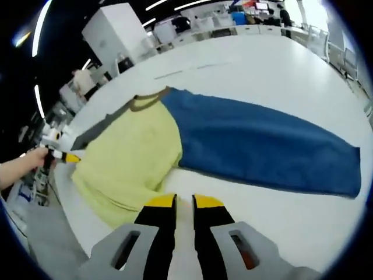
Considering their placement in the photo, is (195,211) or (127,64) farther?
(127,64)

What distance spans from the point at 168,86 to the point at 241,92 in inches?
7.26

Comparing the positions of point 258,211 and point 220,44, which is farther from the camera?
point 220,44

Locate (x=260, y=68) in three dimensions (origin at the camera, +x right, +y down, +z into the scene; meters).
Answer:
(0.193, -0.183, 0.231)

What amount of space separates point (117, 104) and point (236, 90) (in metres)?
0.424

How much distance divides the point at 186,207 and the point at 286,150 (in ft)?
0.445

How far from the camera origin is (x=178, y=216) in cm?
12.1

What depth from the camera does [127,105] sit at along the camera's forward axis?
0.355 meters

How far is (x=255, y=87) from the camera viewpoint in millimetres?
195

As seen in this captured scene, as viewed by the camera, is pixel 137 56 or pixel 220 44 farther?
pixel 137 56

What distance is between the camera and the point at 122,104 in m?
0.400

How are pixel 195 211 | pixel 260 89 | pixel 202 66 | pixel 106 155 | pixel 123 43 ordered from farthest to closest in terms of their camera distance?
pixel 123 43 → pixel 202 66 → pixel 106 155 → pixel 260 89 → pixel 195 211

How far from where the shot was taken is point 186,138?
181mm

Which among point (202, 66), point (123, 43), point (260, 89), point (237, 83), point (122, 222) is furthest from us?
point (123, 43)

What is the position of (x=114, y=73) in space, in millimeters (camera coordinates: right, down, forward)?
(-1869, -1782, 2591)

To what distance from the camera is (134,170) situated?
18.2 centimetres

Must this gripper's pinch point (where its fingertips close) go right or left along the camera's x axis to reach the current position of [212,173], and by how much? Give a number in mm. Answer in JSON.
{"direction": "right", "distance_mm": 21}

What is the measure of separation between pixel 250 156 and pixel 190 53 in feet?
1.875

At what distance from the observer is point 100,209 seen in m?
0.159

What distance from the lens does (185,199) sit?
5.17 inches

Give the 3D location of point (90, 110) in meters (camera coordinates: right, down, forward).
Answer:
(-0.704, -0.222, 0.711)

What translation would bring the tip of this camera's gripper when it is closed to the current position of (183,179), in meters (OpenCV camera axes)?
(-0.012, -0.007, 0.021)

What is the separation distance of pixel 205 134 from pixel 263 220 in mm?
133

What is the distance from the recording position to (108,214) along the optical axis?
0.147 m

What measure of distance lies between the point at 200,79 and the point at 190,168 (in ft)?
0.761

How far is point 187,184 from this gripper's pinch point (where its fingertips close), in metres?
0.015

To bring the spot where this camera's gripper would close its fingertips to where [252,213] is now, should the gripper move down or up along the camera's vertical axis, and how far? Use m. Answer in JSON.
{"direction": "down", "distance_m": 0.018}
